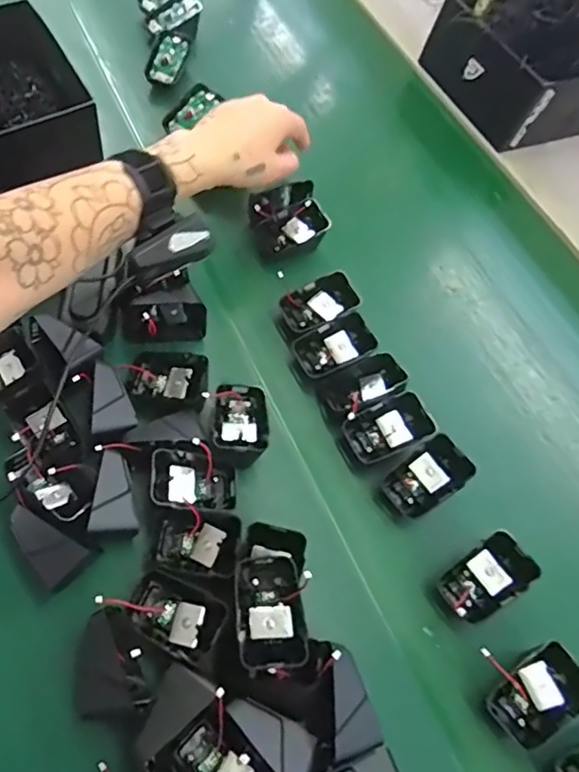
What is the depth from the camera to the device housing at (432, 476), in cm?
47.2
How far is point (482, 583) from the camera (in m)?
0.428
